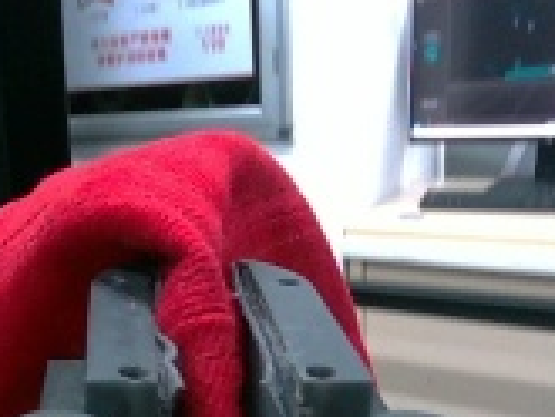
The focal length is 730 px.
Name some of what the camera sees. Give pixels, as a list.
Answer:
- red cap [156,233]

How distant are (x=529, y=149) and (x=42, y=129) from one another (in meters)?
1.13

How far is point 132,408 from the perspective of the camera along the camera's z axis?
0.07 meters

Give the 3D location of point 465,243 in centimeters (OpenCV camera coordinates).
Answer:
(33.0, 6.8, 141.2)

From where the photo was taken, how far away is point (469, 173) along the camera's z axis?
1.96 metres

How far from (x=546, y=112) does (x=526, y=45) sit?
0.15 metres

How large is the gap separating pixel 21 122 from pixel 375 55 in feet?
2.55

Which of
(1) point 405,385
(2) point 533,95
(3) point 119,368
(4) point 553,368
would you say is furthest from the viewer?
(2) point 533,95

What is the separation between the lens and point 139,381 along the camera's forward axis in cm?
7.5

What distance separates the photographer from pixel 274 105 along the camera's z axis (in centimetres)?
149.2

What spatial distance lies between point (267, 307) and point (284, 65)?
4.592 feet

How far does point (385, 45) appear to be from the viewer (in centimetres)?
167.4

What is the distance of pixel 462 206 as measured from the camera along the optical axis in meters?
1.61

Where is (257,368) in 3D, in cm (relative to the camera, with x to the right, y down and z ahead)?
(-0.3, 2.0, 9.0)

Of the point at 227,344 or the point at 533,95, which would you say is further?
the point at 533,95

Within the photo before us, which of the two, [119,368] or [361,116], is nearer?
[119,368]

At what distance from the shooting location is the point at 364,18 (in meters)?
1.60

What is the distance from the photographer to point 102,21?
1.59 meters
